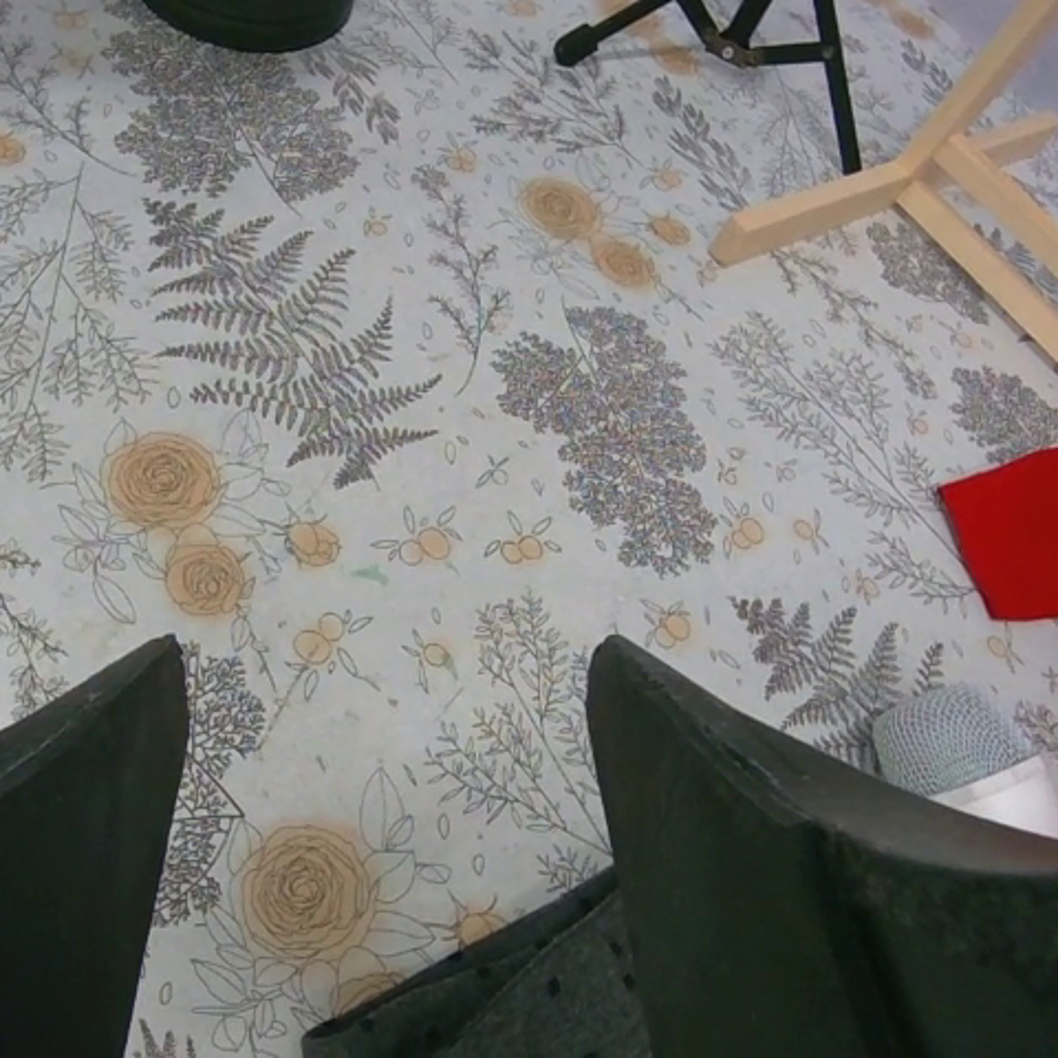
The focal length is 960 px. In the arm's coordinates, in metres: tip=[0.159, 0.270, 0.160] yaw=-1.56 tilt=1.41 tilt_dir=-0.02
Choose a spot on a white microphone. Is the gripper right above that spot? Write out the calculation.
White microphone: at (955, 754)
Where the gripper would land: (290, 863)
Error right in the image ≈ 0.204 m
Error up in the image ≈ 0.032 m
Image right, in the arm's axes = (cos(yaw), sin(yaw)) = (cos(-1.56), sin(-1.56)) = (0.011, -1.000)
Image up, in the arm's axes = (-sin(yaw), cos(yaw)) = (1.000, 0.011)
Move = error right * image right + error up * image up = 0.204 * (0.011, -1.000) + 0.032 * (1.000, 0.011) = (0.034, -0.204) m
New position = tip + move = (0.159, 0.270) + (0.034, -0.204) = (0.193, 0.066) m
Distance to move = sqrt(0.034^2 + (-0.204)^2) = 0.207 m
Lined up (within 0.02 m)? 0.207 >= 0.02, so no
